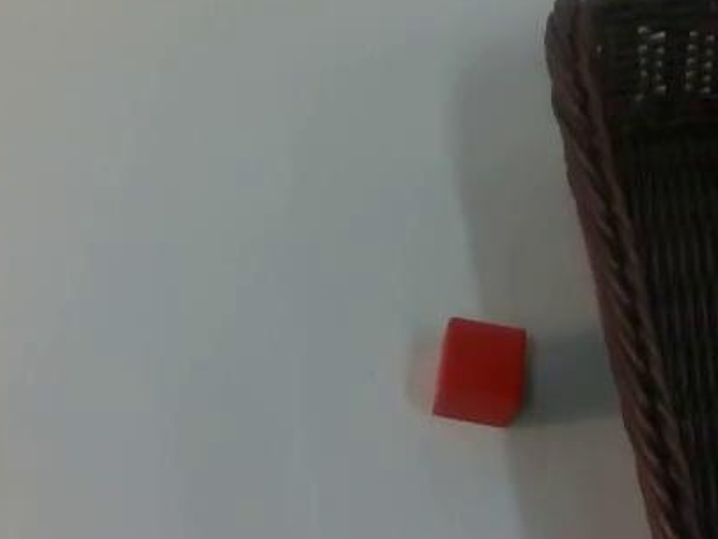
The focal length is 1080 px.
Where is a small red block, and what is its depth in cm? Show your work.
Location: (481, 373)
Endpoints: (474, 420), (491, 324)
Apparent size = √((491 - 474)² + (420 - 324)²) = 97 px
Actual size ≈ 3.6 cm
Distance = focal length · actual size / apparent size = 1080 · 3.6 / 97 = 40.1 cm
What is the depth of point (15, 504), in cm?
38.0
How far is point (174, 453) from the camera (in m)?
0.39
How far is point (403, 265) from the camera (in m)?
0.43
